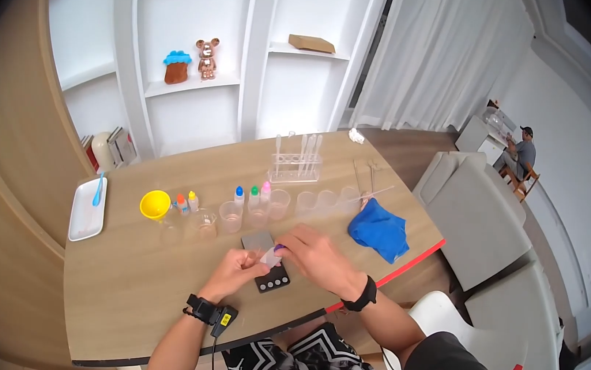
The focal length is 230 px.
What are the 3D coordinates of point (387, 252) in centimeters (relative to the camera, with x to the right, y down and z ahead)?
(24.0, 17.1, 53.5)

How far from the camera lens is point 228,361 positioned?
1.475ft

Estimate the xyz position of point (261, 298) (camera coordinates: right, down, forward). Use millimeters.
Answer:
(-70, 234, 421)

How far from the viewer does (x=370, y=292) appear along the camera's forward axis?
324 millimetres

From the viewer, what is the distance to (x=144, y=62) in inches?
41.23

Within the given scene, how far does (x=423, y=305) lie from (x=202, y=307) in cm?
85.9

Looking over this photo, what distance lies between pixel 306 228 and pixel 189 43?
4.769 ft

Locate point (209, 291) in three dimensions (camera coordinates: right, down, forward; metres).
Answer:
(-0.155, 0.189, 0.350)

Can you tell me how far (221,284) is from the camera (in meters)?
0.357

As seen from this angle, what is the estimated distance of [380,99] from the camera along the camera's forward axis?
1.942m

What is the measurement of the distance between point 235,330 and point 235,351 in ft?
0.565

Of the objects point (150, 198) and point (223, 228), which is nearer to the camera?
point (150, 198)

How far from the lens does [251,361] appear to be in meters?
0.426

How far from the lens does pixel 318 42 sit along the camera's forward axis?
1.311m

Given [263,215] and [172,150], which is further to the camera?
[172,150]

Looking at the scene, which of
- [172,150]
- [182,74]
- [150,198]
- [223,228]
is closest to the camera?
[150,198]

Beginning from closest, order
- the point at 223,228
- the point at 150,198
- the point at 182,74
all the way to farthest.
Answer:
the point at 150,198 → the point at 223,228 → the point at 182,74

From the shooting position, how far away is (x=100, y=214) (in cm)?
43.5

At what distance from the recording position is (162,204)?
0.382 meters

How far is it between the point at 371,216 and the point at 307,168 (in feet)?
0.762

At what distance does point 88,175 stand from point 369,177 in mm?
1234

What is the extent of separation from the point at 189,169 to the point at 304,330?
58.4 cm
